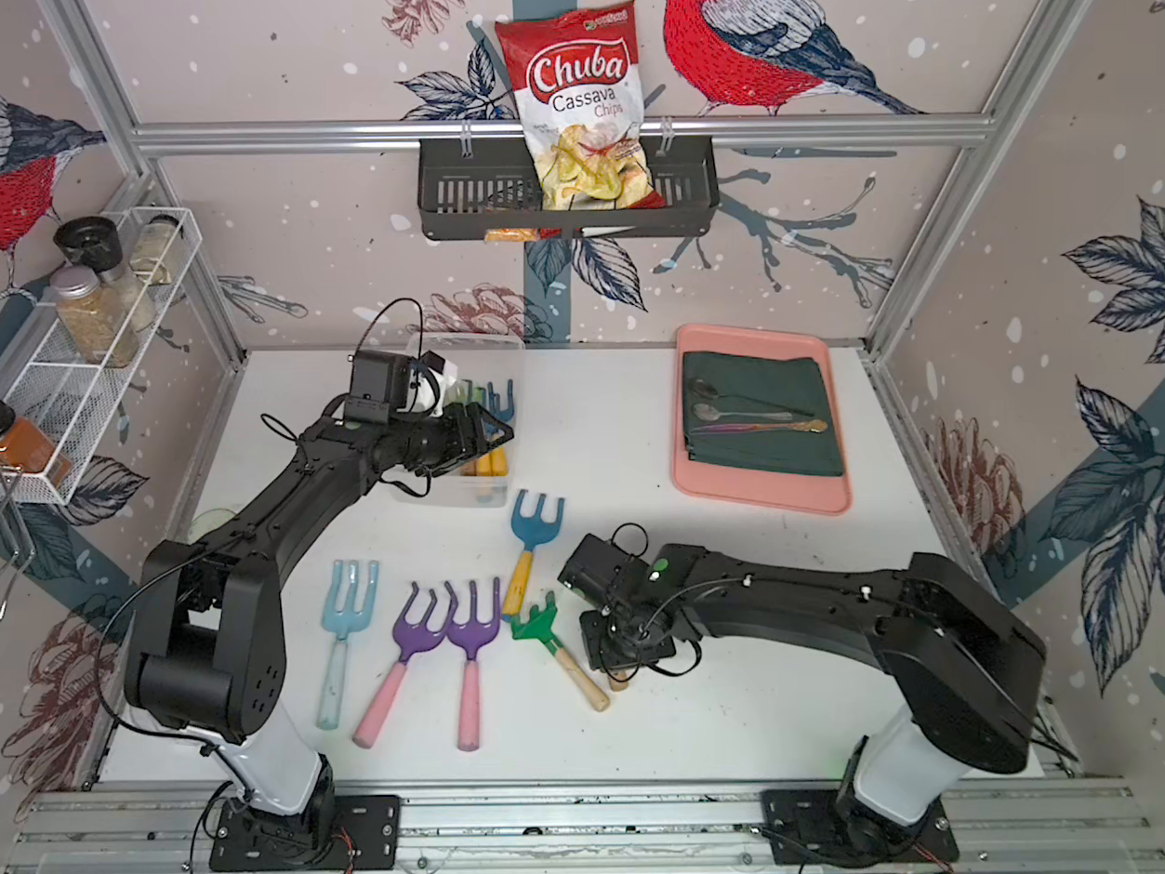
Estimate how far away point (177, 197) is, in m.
1.041
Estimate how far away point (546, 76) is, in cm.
82.8
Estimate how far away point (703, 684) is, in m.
0.856
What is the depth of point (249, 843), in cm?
73.8
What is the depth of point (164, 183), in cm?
100.5
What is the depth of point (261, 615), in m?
0.466
